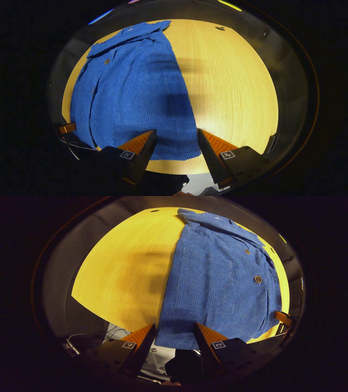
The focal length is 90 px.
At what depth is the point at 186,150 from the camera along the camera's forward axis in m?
0.124

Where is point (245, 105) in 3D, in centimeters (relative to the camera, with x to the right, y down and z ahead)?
(14.9, 1.3, 14.1)

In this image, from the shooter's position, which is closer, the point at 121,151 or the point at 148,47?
the point at 121,151

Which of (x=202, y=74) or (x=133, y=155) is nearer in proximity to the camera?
(x=133, y=155)

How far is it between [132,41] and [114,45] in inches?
2.91

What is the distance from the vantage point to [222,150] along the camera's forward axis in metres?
0.076

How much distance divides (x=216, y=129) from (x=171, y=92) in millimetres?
110

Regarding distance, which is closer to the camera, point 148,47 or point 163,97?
point 163,97

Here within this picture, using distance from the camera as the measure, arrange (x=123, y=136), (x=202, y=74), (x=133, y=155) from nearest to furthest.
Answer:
(x=133, y=155), (x=123, y=136), (x=202, y=74)

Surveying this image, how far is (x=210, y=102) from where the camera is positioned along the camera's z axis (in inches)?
5.78

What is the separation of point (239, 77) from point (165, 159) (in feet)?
0.830

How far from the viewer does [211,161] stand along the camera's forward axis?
0.073m

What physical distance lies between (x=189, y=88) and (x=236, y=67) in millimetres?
146

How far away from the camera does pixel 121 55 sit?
177mm

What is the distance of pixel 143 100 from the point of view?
0.478ft

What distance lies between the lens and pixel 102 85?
0.148m

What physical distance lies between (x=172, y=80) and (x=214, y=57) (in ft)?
0.420

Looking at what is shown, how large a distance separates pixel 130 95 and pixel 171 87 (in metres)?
0.081

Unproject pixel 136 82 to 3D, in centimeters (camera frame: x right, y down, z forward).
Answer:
(-7.5, -4.1, 15.8)

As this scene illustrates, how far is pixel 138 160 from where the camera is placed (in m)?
0.062

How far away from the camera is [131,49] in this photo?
0.187m

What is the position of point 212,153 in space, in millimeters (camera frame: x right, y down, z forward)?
(44, 70, 77)

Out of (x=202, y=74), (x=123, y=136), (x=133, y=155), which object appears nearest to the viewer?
(x=133, y=155)
